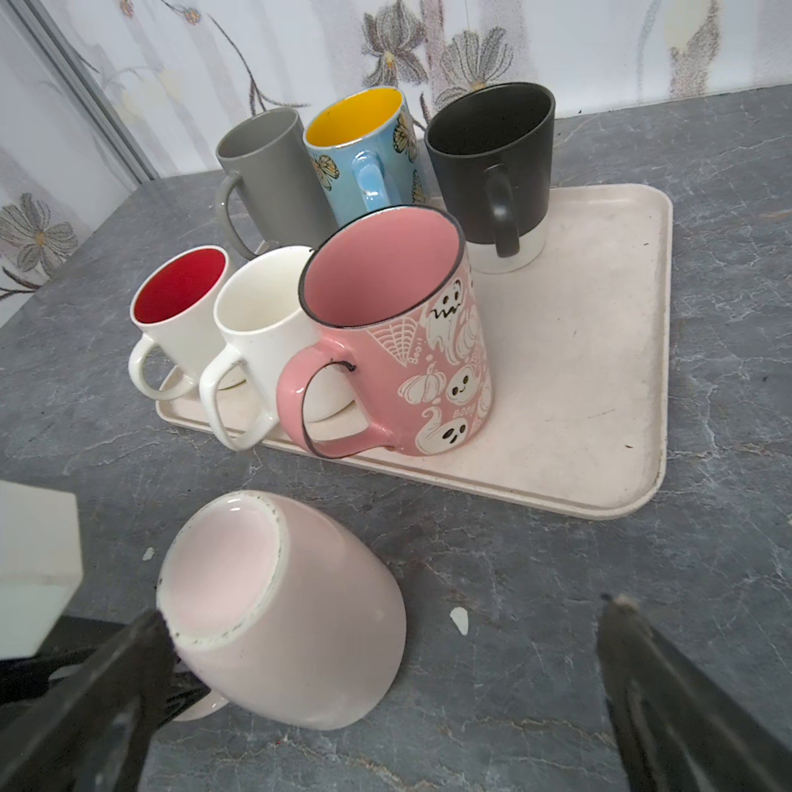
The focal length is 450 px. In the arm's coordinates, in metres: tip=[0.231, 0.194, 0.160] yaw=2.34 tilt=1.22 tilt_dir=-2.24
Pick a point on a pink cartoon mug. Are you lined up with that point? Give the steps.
Pink cartoon mug: pixel (385, 282)
Spot straight below the gripper: (491, 724)
Offset right in the picture ≈ -0.014 m
Offset up in the picture ≈ 0.191 m
Picture right, in the arm's axes = (cos(yaw), sin(yaw)) = (cos(2.34), sin(2.34)) = (-0.696, 0.718)
Picture up, in the arm's axes = (-sin(yaw), cos(yaw)) = (-0.718, -0.696)
Move = offset right * picture right + offset up * picture up = -0.014 * (-0.696, 0.718) + 0.191 * (-0.718, -0.696) = (-0.127, -0.143) m
Target = tip + move = (0.231, 0.194) + (-0.127, -0.143) = (0.104, 0.051) m
Length of the move = sqrt((-0.127)^2 + (-0.143)^2) = 0.191 m
Lined up (within 0.02 m)? 0.191 >= 0.02, so no
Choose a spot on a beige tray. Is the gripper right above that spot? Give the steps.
Beige tray: pixel (565, 452)
Spot straight below the gripper: (491, 724)
Offset right in the picture ≈ 0.063 m
Offset up in the picture ≈ 0.117 m
Picture right, in the arm's axes = (cos(yaw), sin(yaw)) = (cos(2.34), sin(2.34)) = (-0.696, 0.718)
Picture up, in the arm's axes = (-sin(yaw), cos(yaw)) = (-0.718, -0.696)
Move = offset right * picture right + offset up * picture up = 0.063 * (-0.696, 0.718) + 0.117 * (-0.718, -0.696) = (-0.128, -0.036) m
Target = tip + move = (0.231, 0.194) + (-0.128, -0.036) = (0.103, 0.158) m
Length of the move = sqrt((-0.128)^2 + (-0.036)^2) = 0.133 m
Lined up (within 0.02 m)? 0.133 >= 0.02, so no
